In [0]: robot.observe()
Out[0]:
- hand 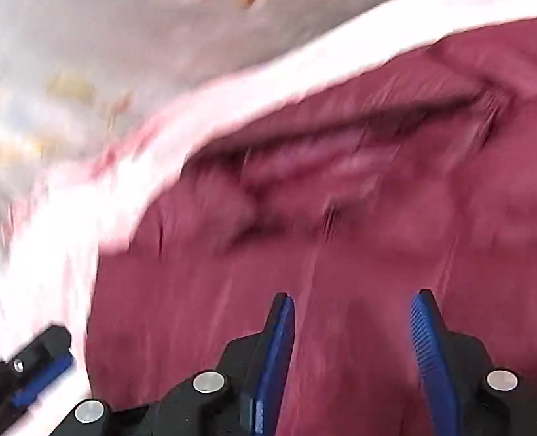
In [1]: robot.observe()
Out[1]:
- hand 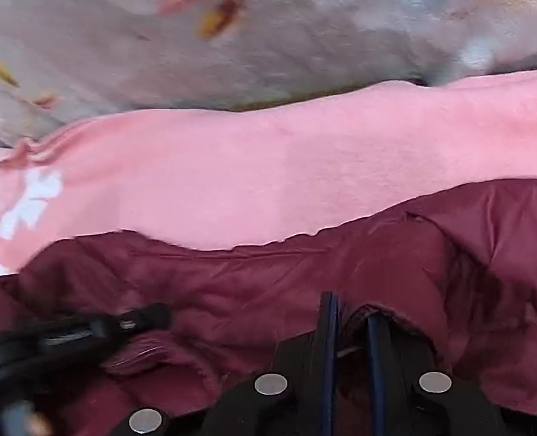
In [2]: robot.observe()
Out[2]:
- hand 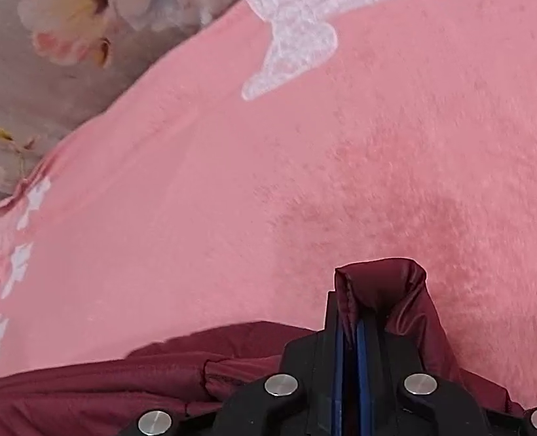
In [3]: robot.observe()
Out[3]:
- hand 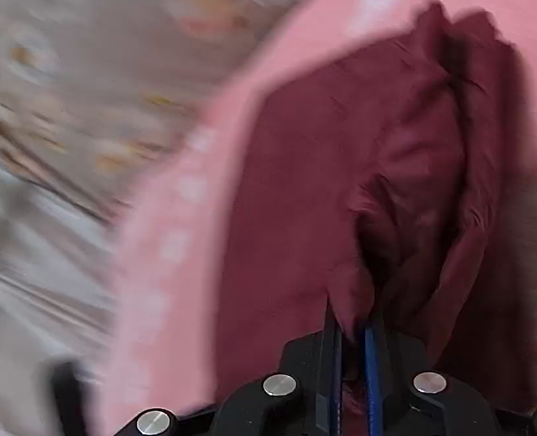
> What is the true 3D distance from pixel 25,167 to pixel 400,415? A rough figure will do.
About 1.23m apart.
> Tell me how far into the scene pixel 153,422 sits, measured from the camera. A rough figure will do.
Pixel 153,422 sits about 0.07m away.
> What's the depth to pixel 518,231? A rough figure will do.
Close to 0.18m.
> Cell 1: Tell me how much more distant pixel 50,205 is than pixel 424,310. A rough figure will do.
Looks like 0.29m.
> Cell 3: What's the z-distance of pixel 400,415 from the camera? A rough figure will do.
That's 0.07m.
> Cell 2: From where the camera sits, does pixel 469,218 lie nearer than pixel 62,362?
Yes.
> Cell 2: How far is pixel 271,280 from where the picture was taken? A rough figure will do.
Pixel 271,280 sits about 0.21m away.
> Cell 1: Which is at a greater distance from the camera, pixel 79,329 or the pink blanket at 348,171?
That would be the pink blanket at 348,171.
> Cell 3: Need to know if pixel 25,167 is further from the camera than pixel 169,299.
Yes.
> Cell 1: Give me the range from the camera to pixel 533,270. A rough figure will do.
The camera is 0.14m from pixel 533,270.
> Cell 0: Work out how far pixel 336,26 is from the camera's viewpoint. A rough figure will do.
I'd say 0.36m.
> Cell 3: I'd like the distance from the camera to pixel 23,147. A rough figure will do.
Close to 1.03m.
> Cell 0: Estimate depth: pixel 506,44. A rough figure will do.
Around 0.19m.
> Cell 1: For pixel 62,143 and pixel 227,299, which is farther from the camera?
Pixel 62,143 lies farther out.
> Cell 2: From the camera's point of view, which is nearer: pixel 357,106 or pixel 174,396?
That's pixel 174,396.
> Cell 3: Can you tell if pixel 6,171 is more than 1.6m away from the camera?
No.
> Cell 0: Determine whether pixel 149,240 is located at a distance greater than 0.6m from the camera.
No.
